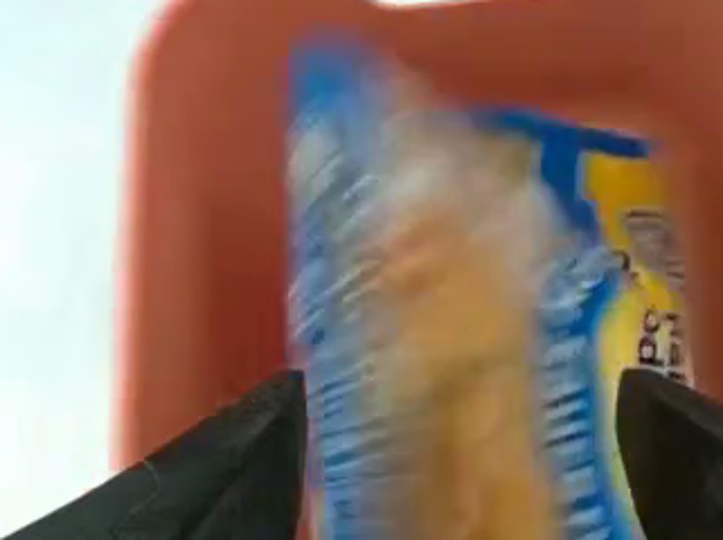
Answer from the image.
Find the left/right offset of the orange tray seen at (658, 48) relative to the tips of the gripper. Round it.

5 centimetres to the right

Robot, how far up or down in your own frame do you need to shift to line up with the orange tray? Round it.

5 centimetres up

How much farther forward along the gripper's axis is the orange tray than the fingertips? Round it.

9 centimetres

